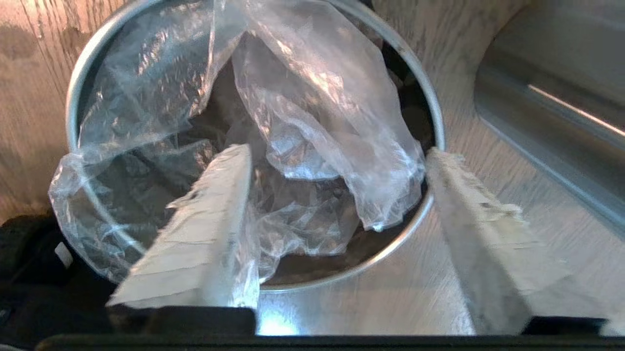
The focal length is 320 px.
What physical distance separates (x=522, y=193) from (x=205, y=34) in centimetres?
65.2

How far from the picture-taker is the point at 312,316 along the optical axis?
76.6cm

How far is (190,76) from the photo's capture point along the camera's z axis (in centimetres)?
14.0

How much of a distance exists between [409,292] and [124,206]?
27.12 inches

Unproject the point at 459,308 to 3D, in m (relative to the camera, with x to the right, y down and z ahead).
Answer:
(0.356, 0.321, 0.762)

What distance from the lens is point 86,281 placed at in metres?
0.495

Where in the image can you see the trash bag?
(312, 97)

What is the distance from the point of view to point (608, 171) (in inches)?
11.46

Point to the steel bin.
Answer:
(429, 122)

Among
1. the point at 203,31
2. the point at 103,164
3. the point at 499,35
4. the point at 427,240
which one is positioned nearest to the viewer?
the point at 203,31

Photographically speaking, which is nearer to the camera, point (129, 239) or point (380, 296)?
point (129, 239)

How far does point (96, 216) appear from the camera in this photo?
0.176m

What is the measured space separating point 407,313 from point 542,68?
617 millimetres

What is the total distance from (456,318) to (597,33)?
0.689 meters

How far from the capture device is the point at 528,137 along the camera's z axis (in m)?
0.382

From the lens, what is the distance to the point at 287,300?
28.74 inches

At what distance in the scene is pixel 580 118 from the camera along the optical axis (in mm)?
319

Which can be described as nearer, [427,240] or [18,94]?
[18,94]

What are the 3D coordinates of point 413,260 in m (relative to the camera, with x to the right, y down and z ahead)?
(0.216, 0.181, 0.681)
